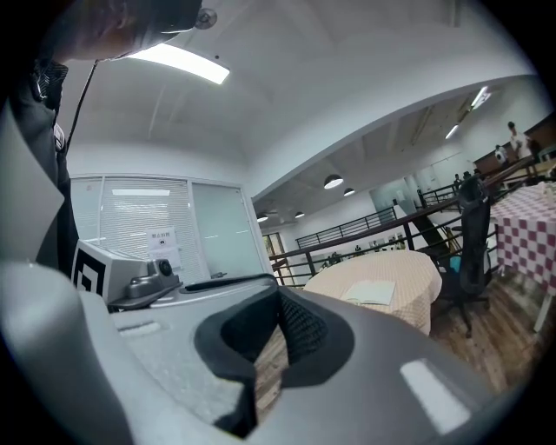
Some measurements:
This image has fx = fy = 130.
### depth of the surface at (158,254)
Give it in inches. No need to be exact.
50

